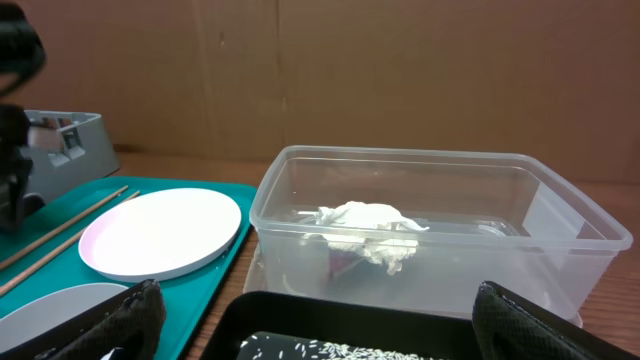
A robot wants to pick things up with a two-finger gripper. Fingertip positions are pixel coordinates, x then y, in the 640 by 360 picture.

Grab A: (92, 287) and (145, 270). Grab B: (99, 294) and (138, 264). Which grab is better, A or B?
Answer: B

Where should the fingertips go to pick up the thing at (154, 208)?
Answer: [[111, 289], [130, 269]]

